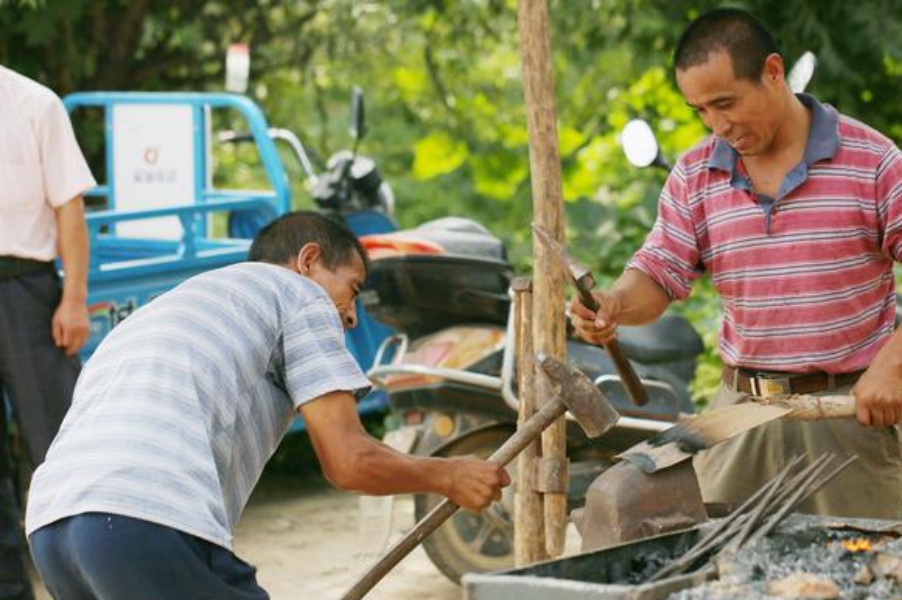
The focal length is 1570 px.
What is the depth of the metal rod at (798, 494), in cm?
365.6
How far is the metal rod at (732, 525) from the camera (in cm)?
359.6
